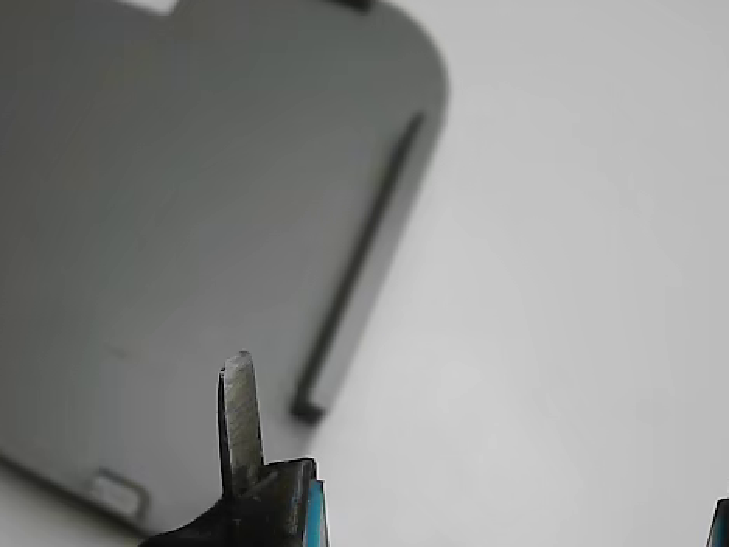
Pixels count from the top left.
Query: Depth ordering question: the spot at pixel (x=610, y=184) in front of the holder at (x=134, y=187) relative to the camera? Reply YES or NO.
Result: NO
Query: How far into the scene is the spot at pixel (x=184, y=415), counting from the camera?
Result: Around 26.8 centimeters
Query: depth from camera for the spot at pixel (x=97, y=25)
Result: Around 30.2 centimeters
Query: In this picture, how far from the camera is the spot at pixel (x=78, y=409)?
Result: Around 26.4 centimeters
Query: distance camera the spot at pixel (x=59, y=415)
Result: Around 26.2 centimeters
